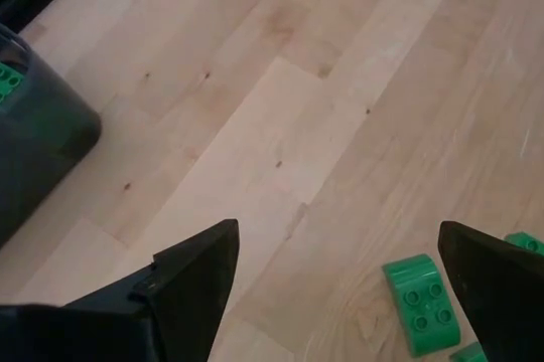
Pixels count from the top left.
end effector line-up move for the eight-stud green block at pixel x=2, y=78: left by 24.3 cm, then up by 4.7 cm
remaining stroke from fingertips to the eight-stud green block at pixel x=2, y=78: 16.1 cm
